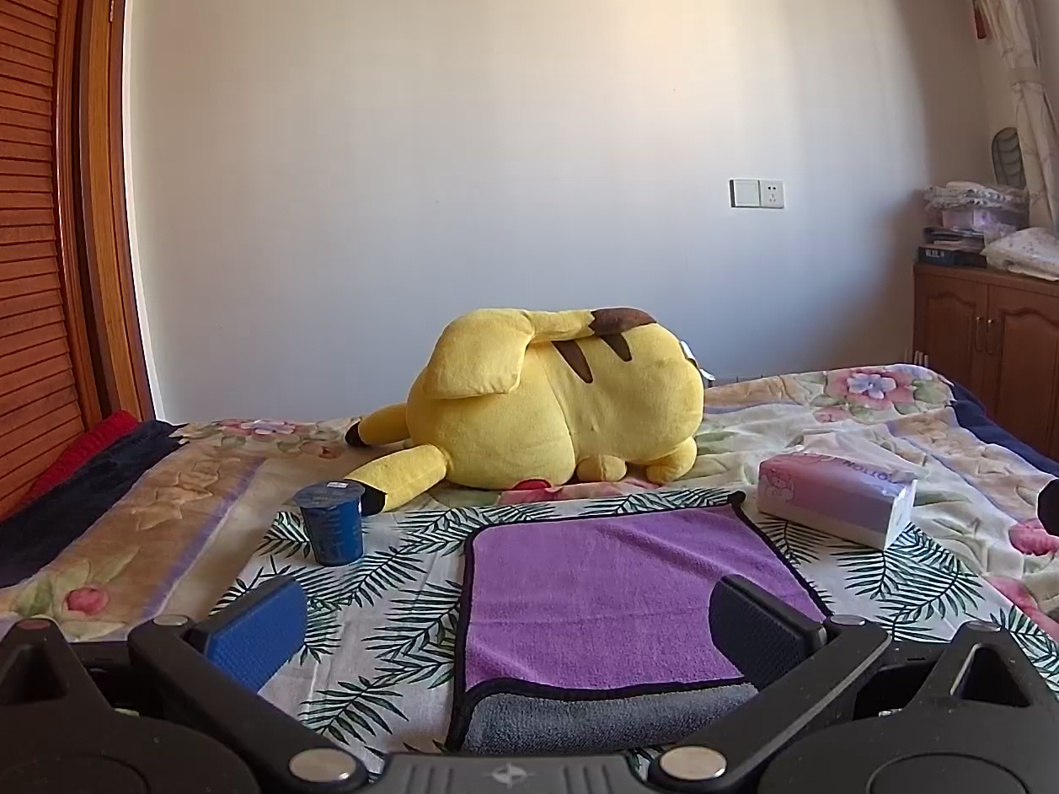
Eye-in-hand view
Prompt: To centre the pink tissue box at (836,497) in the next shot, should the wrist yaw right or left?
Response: right

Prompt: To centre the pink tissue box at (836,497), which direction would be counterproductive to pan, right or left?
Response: left

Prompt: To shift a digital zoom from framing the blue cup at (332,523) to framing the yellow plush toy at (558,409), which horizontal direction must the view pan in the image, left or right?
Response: right

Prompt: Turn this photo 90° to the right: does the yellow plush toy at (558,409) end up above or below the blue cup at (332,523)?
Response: below

